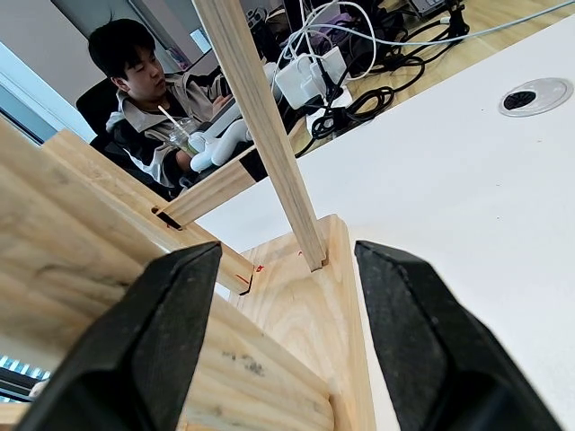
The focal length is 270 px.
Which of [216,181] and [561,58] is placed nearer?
[216,181]

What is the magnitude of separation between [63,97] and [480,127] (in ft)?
5.795

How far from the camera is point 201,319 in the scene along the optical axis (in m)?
0.084

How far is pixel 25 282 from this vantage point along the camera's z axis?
0.219 feet

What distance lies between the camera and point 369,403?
0.561 feet

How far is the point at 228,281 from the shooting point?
0.278 meters

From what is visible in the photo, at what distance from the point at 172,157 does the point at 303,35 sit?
27.88 inches

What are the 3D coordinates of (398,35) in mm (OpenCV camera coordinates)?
(246, -433, 604)

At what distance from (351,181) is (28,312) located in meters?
0.327

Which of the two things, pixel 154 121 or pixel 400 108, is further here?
pixel 154 121

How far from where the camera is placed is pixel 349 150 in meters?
0.400

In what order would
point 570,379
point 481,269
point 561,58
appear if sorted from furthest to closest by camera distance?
point 561,58 → point 481,269 → point 570,379

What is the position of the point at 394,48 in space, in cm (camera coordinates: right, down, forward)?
(21.9, -37.1, 55.6)

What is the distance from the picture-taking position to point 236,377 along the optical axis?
0.109 m

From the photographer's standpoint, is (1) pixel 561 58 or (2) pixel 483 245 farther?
(1) pixel 561 58

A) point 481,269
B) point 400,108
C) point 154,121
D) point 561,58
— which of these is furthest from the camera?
point 154,121

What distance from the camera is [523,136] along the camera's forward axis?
24.4 cm

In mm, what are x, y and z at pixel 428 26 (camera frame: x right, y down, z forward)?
(278, -404, 537)

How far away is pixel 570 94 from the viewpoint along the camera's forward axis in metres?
0.242

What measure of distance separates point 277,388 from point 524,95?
0.354 m

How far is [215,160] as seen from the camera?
2.129ft

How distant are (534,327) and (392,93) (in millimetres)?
399

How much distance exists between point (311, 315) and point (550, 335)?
14.5 cm
